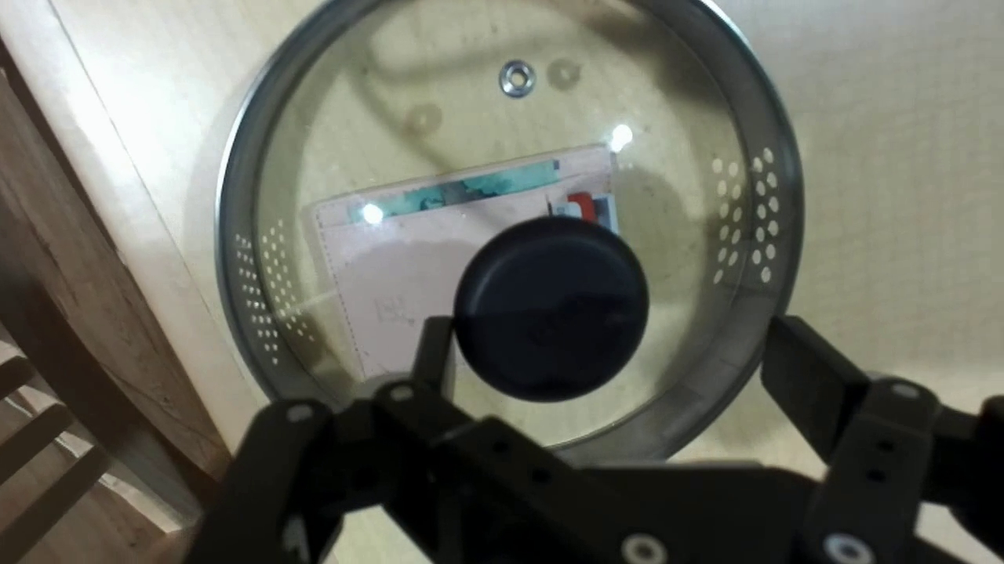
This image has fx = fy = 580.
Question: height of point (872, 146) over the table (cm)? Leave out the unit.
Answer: 0.0

